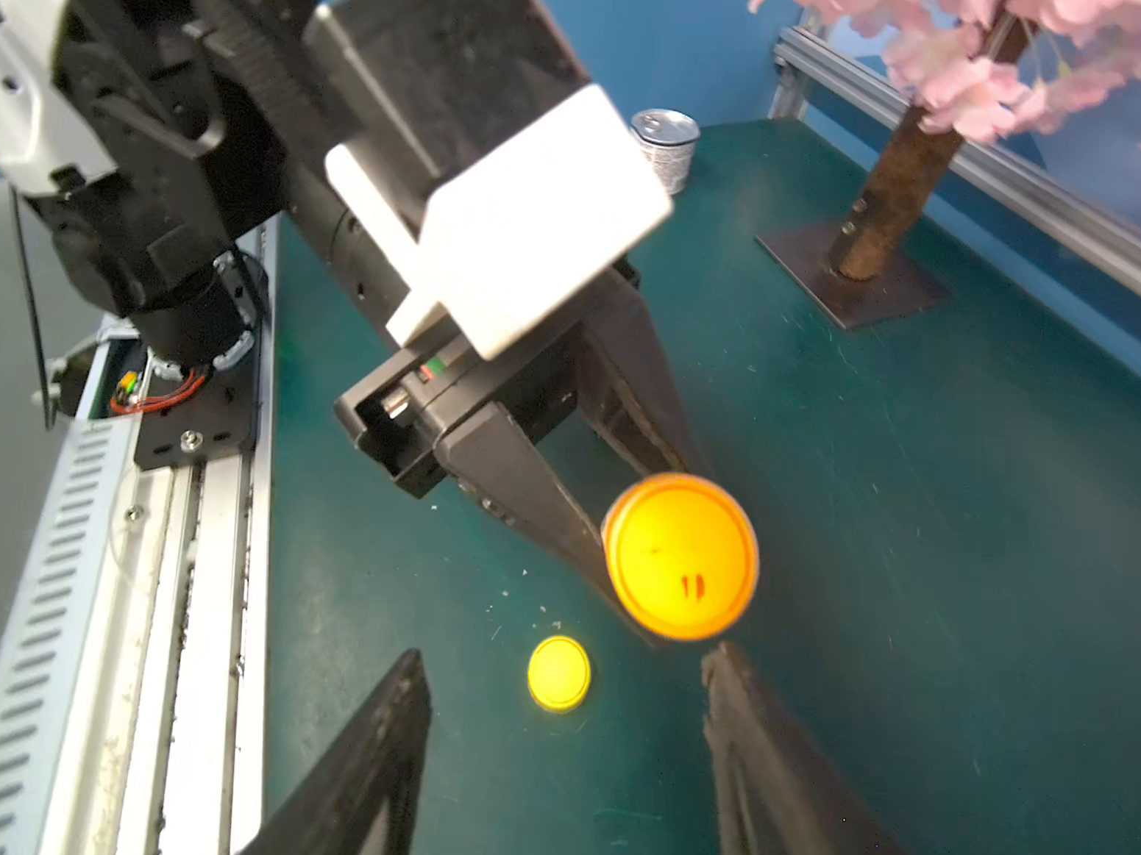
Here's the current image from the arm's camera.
[request] Could you tell me whether the yellow lid at (677, 531) would fit into a gap 0.023 m wide? Reply YES or NO.
[reply] NO
